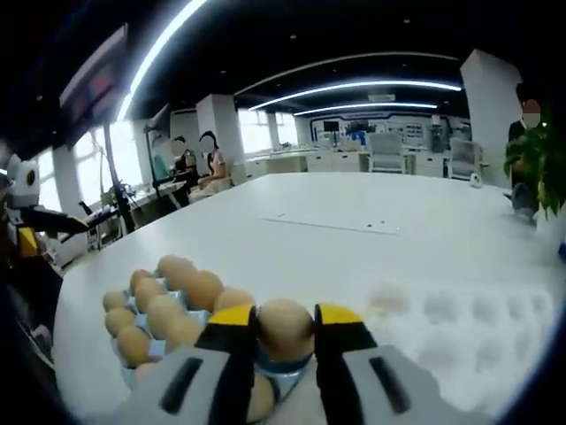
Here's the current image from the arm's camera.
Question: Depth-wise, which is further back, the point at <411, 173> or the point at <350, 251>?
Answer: Between the point at <411, 173> and the point at <350, 251>, the object deeper in the scene is the point at <411, 173>.

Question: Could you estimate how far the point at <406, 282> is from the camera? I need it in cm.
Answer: Seen from the camera, the point at <406, 282> lies at a depth of 17.3 cm.

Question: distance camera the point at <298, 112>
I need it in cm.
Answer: Seen from the camera, the point at <298, 112> lies at a depth of 574.9 cm.

